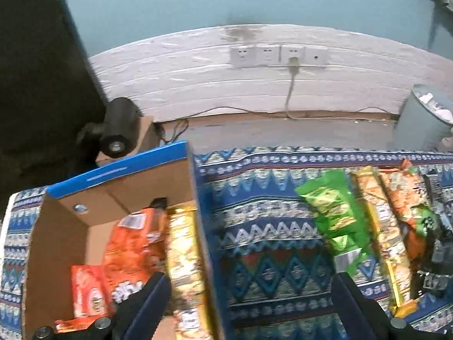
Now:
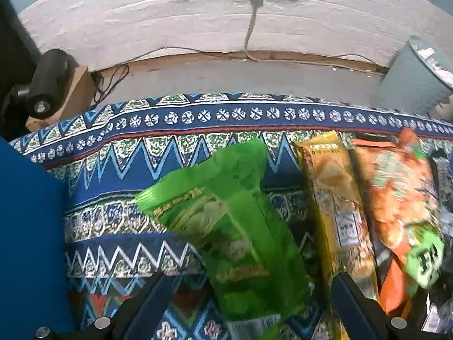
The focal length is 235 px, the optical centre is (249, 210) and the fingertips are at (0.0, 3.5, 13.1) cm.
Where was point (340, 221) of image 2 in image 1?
[378, 208]
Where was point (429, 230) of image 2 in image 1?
[425, 209]
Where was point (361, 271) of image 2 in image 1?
[393, 232]
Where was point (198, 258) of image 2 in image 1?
[311, 231]
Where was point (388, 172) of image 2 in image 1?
[396, 182]
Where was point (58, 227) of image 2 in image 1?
[209, 220]
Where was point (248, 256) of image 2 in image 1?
[348, 212]
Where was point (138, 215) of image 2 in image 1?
[277, 208]
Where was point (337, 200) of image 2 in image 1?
[376, 198]
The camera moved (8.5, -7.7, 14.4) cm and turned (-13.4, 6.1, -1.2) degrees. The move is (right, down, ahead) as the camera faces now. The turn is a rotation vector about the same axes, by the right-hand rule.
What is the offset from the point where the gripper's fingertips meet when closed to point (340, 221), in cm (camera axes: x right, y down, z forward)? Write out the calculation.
Match in image 1: (378, 208)
Lens distortion: significant, but it mostly cancels in the depth
Without the rotation = (378, 208) rotated by (13.4, -6.1, 1.2) degrees = (351, 156)
Disparity in y = 156 - 221 = -65 px
Pixels from centre = 156 - 210 = -54 px
Depth = (focal length * move down - pixels from centre * move ahead) / disparity = (235 * (-7.7) - (-54) * 14.4) / (-65) = (-1809.5 - (-777.6)) / (-65) = -1031.9 / (-65) = 15.9 cm
Right of the camera: about 6.4 cm
Down from the camera: about 0.8 cm
Offset = (right, down, depth) - fingertips = (6.4, 0.8, 15.9) - (0.0, 3.5, 13.1) = (6.4, -2.7, 2.8) cm
Between the fingers? no
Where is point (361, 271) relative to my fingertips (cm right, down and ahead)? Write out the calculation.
Match in image 1: (393, 232)
Lens distortion: significant, but it mostly cancels in the depth
Without the rotation = (393, 232) rotated by (13.4, -6.1, 1.2) degrees = (361, 180)
Disparity in y = 180 - 271 = -91 px
Pixels from centre = 180 - 210 = -30 px
Depth = (focal length * move down - pixels from centre * move ahead) / disparity = (235 * (-7.7) - (-30) * 14.4) / (-91) = (-1809.5 - (-432)) / (-91) = -1377.5 / (-91) = 15.1 cm
Right of the camera: about 8.0 cm
Down from the camera: about 4.4 cm
Offset = (right, down, depth) - fingertips = (8.0, 4.4, 15.1) - (0.0, 3.5, 13.1) = (8.0, 0.9, 2.0) cm
Between the fingers? no
